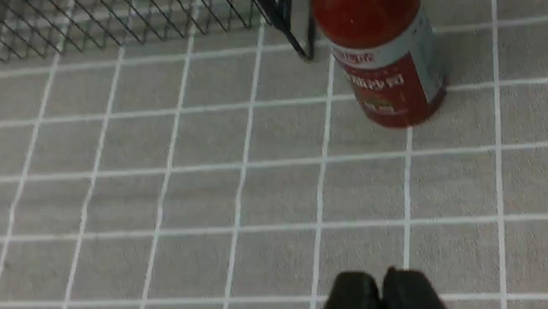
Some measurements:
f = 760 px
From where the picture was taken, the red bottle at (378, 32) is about 33.6 centimetres away.
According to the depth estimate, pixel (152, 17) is 52.0 centimetres from the camera.
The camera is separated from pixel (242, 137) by 45.7 centimetres.
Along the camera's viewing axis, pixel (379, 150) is 42.1 centimetres out.
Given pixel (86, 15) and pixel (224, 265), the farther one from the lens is pixel (86, 15).
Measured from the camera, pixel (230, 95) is 47.2 centimetres away.
